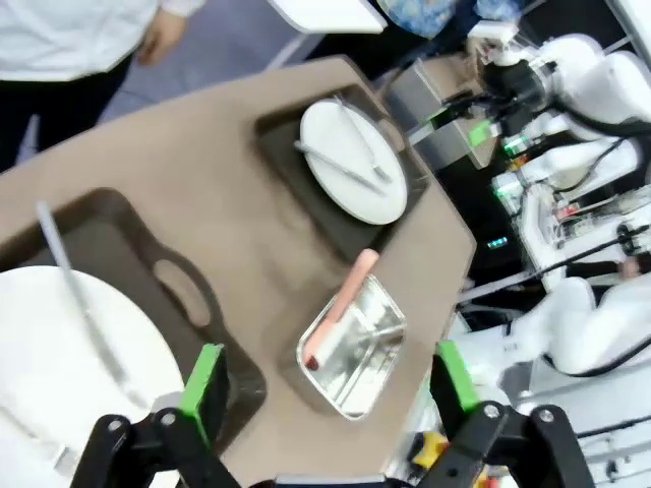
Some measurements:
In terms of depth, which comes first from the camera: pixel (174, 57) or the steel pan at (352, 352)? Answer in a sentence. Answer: Of pixel (174, 57) and the steel pan at (352, 352), the one in front from the camera's view is the steel pan at (352, 352).
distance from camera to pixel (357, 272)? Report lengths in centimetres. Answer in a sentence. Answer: Measured from the camera, pixel (357, 272) is 36.8cm away.
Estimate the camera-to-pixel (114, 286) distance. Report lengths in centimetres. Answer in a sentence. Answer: From the viewpoint of this photo, pixel (114, 286) is 32.9cm away.
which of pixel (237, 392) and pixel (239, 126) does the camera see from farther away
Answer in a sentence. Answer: Of pixel (237, 392) and pixel (239, 126), the one sitting further away is pixel (239, 126).
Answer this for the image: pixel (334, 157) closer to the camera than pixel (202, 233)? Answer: no
